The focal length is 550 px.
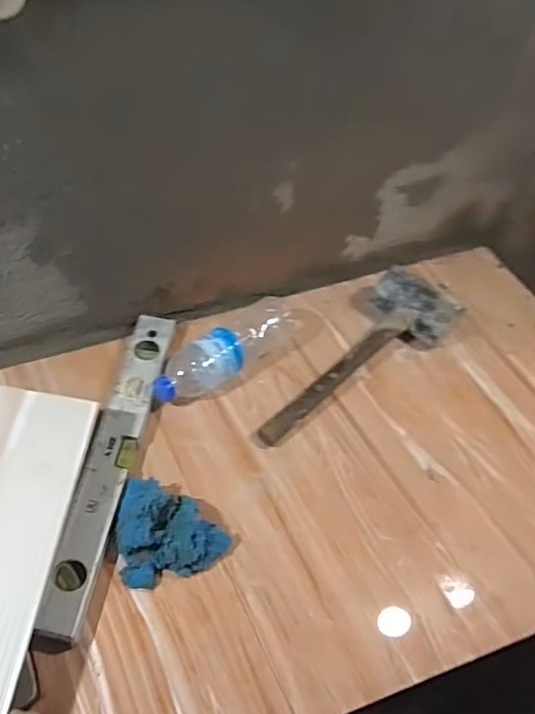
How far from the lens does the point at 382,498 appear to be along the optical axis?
0.656 meters

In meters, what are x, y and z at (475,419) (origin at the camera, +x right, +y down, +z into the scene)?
(0.259, 0.097, 0.776)

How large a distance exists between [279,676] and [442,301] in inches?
20.95

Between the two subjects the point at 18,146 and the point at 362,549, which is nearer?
the point at 18,146

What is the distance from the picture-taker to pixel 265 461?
2.190 feet

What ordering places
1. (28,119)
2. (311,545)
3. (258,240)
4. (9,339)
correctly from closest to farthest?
(28,119)
(311,545)
(9,339)
(258,240)

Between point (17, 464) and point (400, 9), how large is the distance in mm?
577

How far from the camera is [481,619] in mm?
570

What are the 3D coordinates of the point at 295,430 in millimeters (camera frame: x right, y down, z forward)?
(30, 101, 706)

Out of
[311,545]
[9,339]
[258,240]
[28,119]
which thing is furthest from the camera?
[258,240]

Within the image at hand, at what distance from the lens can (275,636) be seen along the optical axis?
0.521 m

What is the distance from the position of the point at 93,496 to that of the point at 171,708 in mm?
234

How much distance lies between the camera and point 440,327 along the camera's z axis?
0.817 meters

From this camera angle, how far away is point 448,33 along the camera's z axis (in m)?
0.701

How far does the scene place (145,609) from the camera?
50.8cm

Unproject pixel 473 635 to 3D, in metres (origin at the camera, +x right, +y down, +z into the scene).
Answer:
(0.208, 0.288, 0.555)

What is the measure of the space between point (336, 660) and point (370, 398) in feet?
1.145

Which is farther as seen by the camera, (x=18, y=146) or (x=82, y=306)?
(x=82, y=306)

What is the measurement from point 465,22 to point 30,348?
0.591 m

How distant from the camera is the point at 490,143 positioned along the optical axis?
90.5 cm

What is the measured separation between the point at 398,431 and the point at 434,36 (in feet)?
1.335

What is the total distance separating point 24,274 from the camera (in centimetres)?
64.6

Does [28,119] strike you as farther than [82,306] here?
No
